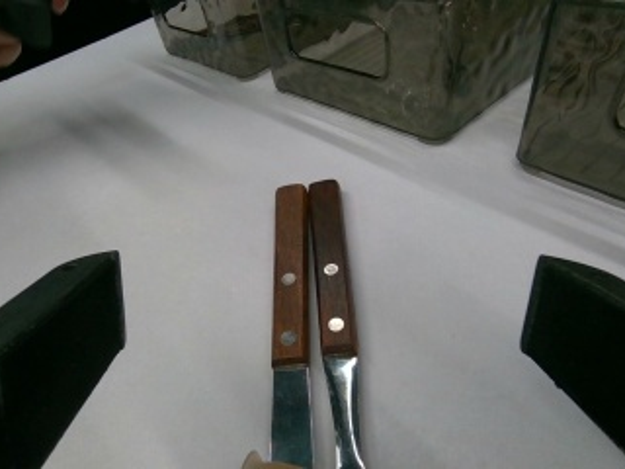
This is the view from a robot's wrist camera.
How much distance separates the camera from the spot at pixel (475, 92)?
0.235m
Tell me if the spot at pixel (249, 376) is nearer to the camera than 0.07m.
No
Would the spot at pixel (45, 163) be more than 0.7m from the camera in this shot?
No
which of the spot at pixel (129, 124) and the spot at pixel (86, 83) does the camera see from farther away
The spot at pixel (86, 83)
Is the spot at pixel (549, 135) nearer the camera than the spot at pixel (299, 43) is?
Yes
